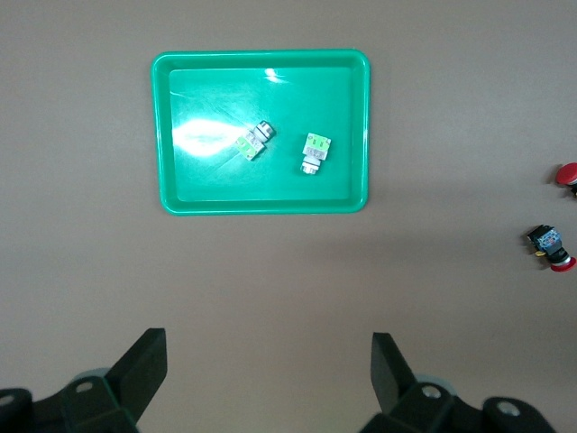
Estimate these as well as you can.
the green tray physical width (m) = 0.333
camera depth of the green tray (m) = 0.562
